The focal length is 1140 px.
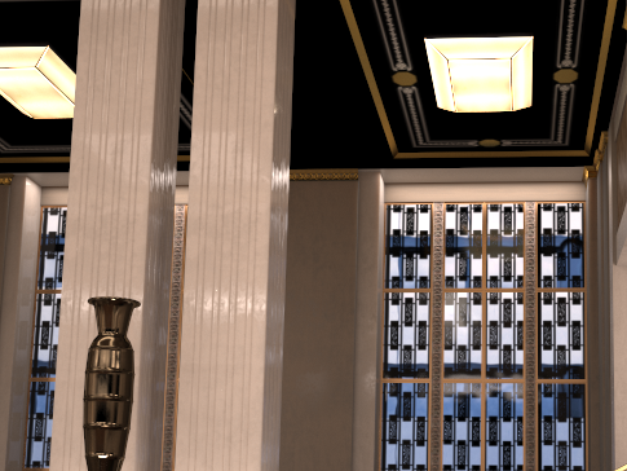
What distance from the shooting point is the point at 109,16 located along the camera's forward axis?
1028 centimetres

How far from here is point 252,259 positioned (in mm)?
9493

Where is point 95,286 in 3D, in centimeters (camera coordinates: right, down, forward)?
(-179, 43, 967)

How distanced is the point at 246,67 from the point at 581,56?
461 cm

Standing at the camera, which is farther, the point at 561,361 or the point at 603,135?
the point at 561,361

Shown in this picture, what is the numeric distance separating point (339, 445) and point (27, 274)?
17.9 feet

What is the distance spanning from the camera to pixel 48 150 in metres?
16.9

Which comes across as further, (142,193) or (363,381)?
(363,381)

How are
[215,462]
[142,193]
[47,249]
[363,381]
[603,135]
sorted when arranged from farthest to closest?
[47,249] > [363,381] > [603,135] > [142,193] > [215,462]

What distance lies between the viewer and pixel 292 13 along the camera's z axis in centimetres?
1065

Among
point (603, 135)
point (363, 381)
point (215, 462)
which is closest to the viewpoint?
point (215, 462)

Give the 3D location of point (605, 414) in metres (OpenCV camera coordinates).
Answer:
(3.78, 2.31, 14.36)

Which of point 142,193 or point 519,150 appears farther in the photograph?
point 519,150

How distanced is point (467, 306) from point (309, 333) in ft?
7.71

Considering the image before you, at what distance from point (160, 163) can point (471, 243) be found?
7562 mm

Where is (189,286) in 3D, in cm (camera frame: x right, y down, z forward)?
(-101, 43, 953)

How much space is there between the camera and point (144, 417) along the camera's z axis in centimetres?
950

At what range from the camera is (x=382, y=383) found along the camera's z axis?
647 inches

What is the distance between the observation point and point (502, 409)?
16.0 m

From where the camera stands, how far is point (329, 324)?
1612 cm

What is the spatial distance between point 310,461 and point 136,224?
6.88 meters

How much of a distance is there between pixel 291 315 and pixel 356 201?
188 cm

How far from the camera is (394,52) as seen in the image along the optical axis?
1300cm
